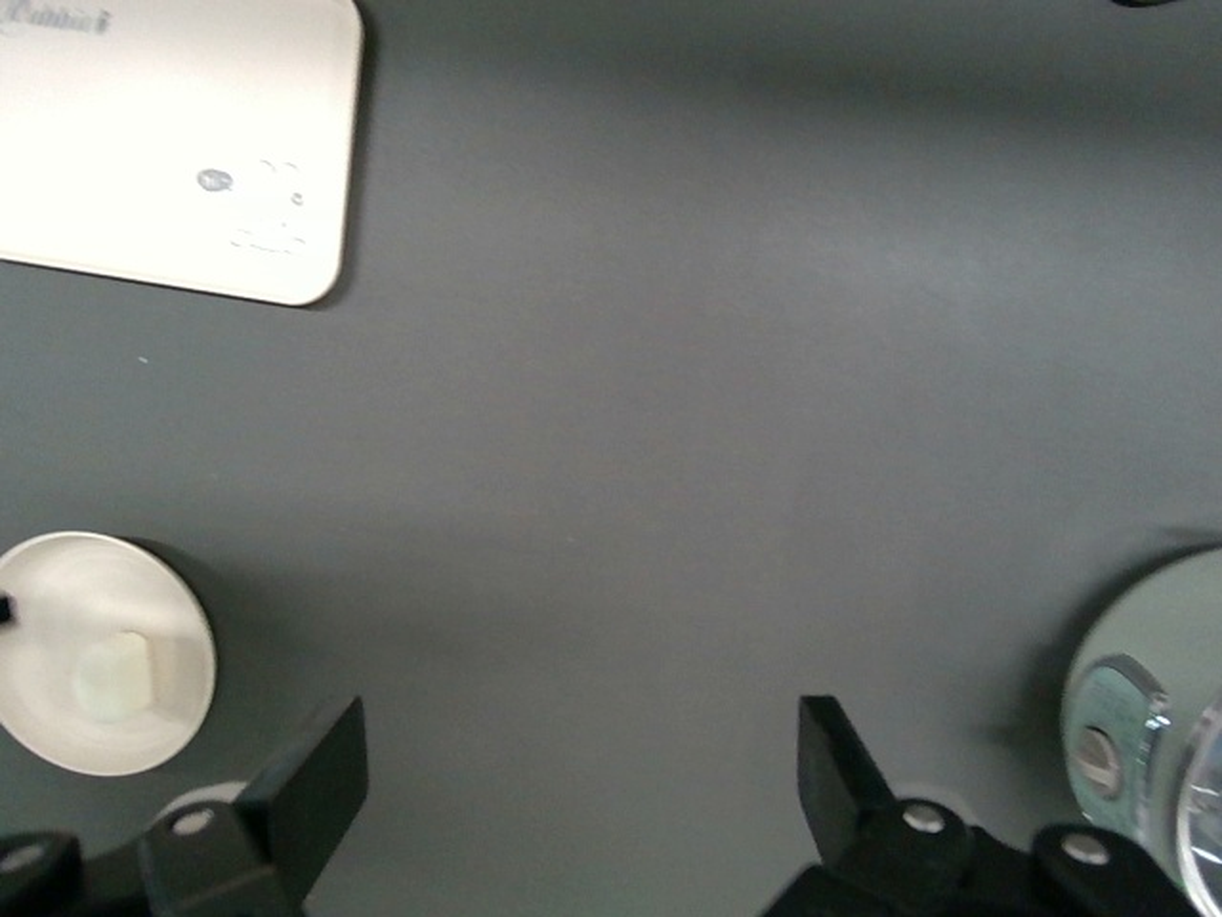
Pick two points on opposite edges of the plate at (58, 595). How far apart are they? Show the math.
Physical size ≈ 20.0 cm
Edges: (109, 537), (109, 776)
Size in the image = 776 − 537 = 239 px
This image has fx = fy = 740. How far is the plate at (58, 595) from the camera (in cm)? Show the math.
Distance from the camera = focal length × physical size ÷ size in the image = 740 × 20.0 ÷ 239 = 61.9 cm
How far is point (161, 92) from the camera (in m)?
0.528
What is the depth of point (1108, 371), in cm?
49.7
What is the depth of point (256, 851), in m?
0.102
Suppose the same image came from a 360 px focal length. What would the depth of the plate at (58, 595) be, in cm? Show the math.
Distance from the camera = focal length × physical size ÷ size in the image = 360 × 20.0 ÷ 239 = 30.1 cm
